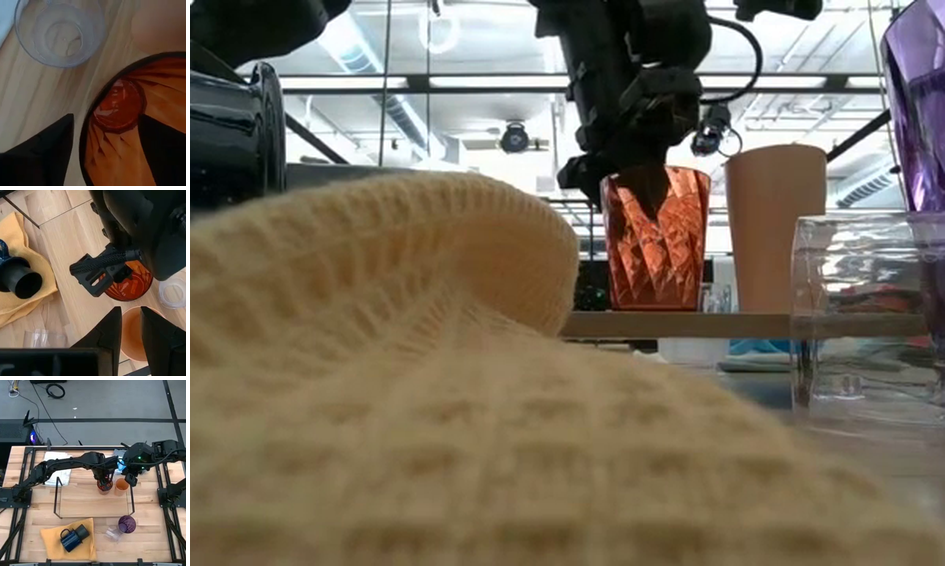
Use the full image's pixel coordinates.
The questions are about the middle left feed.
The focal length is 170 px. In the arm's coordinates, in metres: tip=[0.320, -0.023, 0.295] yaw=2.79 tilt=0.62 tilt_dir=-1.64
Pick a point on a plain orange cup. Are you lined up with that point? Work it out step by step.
Plain orange cup: pixel (134, 332)
Where the gripper would land if lowered straight down: (146, 321)
Offset right in the image ~ -0.013 m
Offset up in the image ~ -0.019 m
Image right, in the arm's axes = (cos(yaw), sin(yaw)) = (cos(2.79), sin(2.79)) = (-0.939, 0.344)
Image up, in the arm's axes = (-sin(yaw), cos(yaw)) = (-0.344, -0.939)
Move = offset right * image right + offset up * image up = -0.013 * (-0.939, 0.344) + (-0.019) * (-0.344, -0.939) = (0.019, 0.013) m
Goal = tip + move = (0.320, -0.023) + (0.019, 0.013) = (0.339, -0.010) m
Distance to move = sqrt(0.019**2 + 0.013**2) = 0.023 m
Lined up (within 0.02 m)? 0.023 >= 0.02, so no
